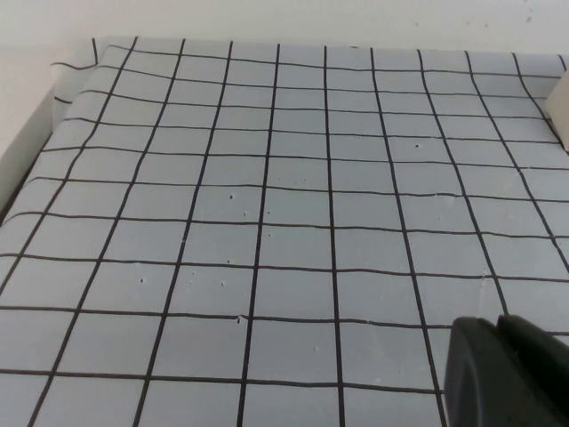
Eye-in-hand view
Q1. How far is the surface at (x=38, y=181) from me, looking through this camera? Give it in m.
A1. 0.399 meters

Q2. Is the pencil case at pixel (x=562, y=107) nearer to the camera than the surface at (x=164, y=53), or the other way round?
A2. The pencil case at pixel (x=562, y=107)

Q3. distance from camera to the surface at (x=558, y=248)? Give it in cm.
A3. 36.8 centimeters

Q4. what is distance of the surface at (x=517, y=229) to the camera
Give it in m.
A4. 0.381 meters

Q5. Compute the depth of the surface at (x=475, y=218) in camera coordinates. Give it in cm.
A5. 38.7 centimeters

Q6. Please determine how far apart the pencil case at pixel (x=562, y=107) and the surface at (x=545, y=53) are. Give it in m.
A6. 0.153 meters

